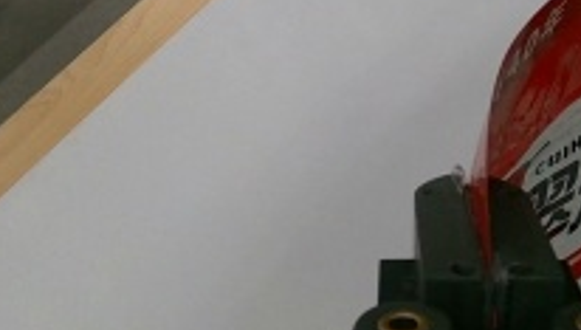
camera to the surface at (x=66, y=111) longer than camera to the surface at (x=241, y=74)? (yes/no)
Yes.
What's the depth of the surface at (x=88, y=133) in this frame in mm?
422 mm.
Estimate depth: the surface at (x=52, y=52). In mm, please.
1589 mm.
Give the depth of the surface at (x=49, y=117) relative to the camera. In mm, please.
478 mm.
How much farther from the camera is the surface at (x=345, y=38) than the surface at (x=204, y=263) in mm?
59 mm.
